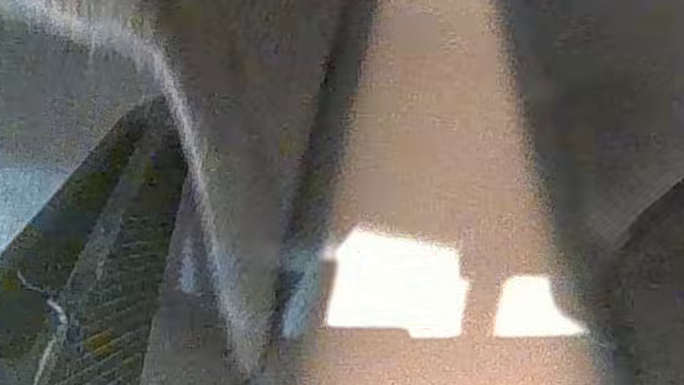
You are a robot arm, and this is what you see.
The camera sees the spot at [575, 100] at a depth of 0.136 metres.
The spot at [459, 260] has a depth from the camera of 0.140 metres.
In this image, the depth of the spot at [377, 160] is roughly 0.142 metres.
The picture puts the spot at [413, 123] at a depth of 0.141 metres.
